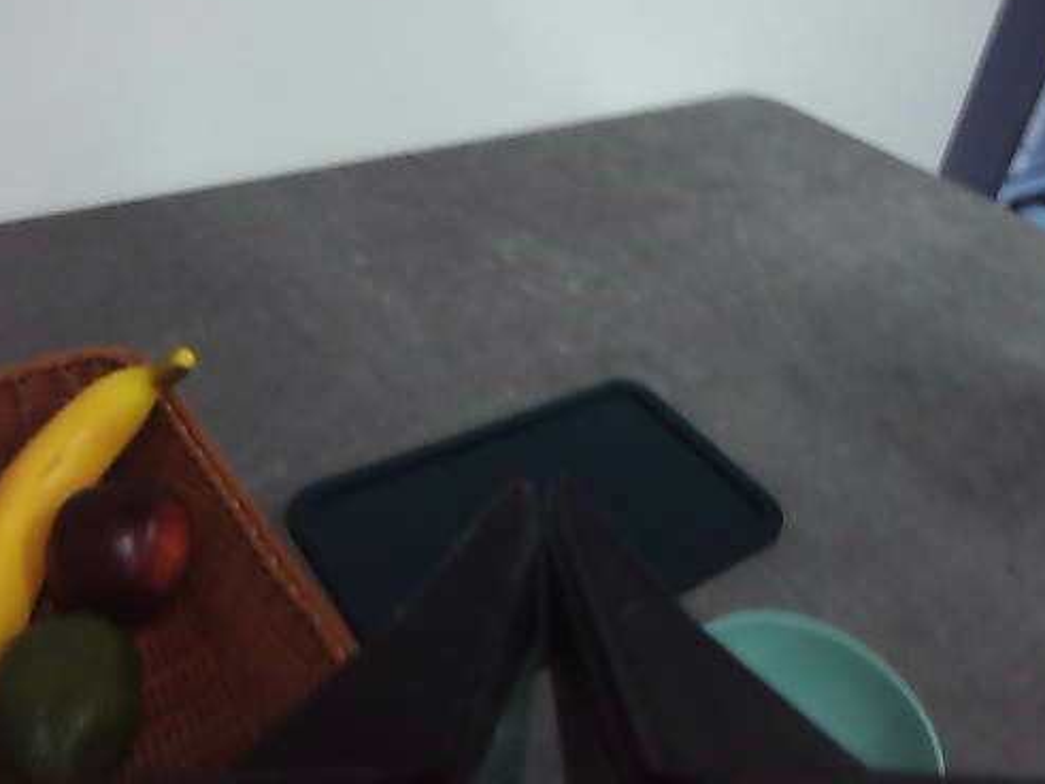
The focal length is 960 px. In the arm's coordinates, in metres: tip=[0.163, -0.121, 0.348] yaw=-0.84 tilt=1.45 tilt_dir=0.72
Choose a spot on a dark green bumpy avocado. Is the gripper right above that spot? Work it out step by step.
Dark green bumpy avocado: at (64, 695)
Going straight down, the gripper lands: below the picture
Gap right in the picture: about -0.165 m
Gap up in the picture: about 0.164 m
Picture right, in the arm's axes = (cos(yaw), sin(yaw)) = (cos(-0.84), sin(-0.84)) = (0.667, -0.745)
Picture up, in the arm's axes = (-sin(yaw), cos(yaw)) = (0.745, 0.667)
Move = gap right * picture right + gap up * picture up = -0.165 * (0.667, -0.745) + 0.164 * (0.745, 0.667) = (0.012, 0.232) m
New position = tip + move = (0.163, -0.121) + (0.012, 0.232) = (0.175, 0.111) m
Length of the move = sqrt(0.012^2 + 0.232^2) = 0.232 m
Lined up (within 0.02 m)? 0.232 >= 0.02, so no
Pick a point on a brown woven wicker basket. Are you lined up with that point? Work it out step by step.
Brown woven wicker basket: at (209, 616)
Going straight down, the gripper lands: below the picture
Gap right in the picture: about -0.134 m
Gap up in the picture: about 0.240 m
Picture right, in the arm's axes = (cos(yaw), sin(yaw)) = (cos(-0.84), sin(-0.84)) = (0.667, -0.745)
Picture up, in the arm's axes = (-sin(yaw), cos(yaw)) = (0.745, 0.667)
Move = gap right * picture right + gap up * picture up = -0.134 * (0.667, -0.745) + 0.240 * (0.745, 0.667) = (0.089, 0.260) m
New position = tip + move = (0.163, -0.121) + (0.089, 0.260) = (0.252, 0.139) m
Length of the move = sqrt(0.089^2 + 0.260^2) = 0.275 m
Lined up (within 0.02 m)? 0.275 >= 0.02, so no
